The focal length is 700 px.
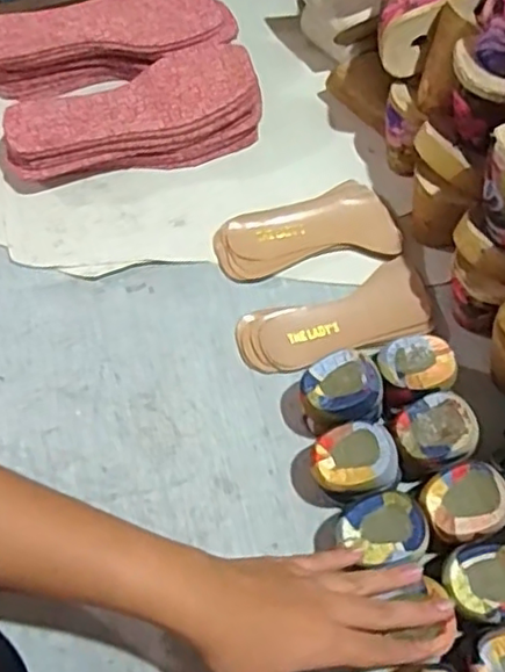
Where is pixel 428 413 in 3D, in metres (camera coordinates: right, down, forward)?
(0.129, 0.055, 0.534)

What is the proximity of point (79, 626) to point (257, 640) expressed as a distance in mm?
165

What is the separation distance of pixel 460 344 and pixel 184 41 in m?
0.386

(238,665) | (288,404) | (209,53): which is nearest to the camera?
(238,665)

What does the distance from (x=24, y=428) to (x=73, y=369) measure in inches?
2.41

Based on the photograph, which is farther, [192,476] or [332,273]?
[332,273]

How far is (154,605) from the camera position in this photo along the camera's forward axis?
402 mm

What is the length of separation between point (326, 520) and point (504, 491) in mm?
133

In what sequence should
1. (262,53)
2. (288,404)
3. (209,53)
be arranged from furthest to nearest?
1. (262,53)
2. (209,53)
3. (288,404)

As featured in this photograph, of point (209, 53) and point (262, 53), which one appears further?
point (262, 53)

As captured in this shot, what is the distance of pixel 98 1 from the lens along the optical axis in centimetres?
67.1

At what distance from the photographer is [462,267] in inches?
21.97

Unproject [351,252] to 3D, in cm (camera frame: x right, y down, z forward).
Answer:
(9.0, -7.8, 64.4)

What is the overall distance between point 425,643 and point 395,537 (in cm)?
6.3

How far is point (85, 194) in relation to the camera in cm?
65.7

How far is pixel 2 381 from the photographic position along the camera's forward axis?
583 mm

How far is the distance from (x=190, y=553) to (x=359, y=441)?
0.519 feet

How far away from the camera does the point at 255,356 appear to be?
60.8 centimetres

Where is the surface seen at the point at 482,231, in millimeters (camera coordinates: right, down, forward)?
(172, -79, 529)

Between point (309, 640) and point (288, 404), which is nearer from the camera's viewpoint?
point (309, 640)

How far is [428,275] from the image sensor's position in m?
0.649

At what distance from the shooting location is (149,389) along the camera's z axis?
591 millimetres

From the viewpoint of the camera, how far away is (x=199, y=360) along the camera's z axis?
0.604m
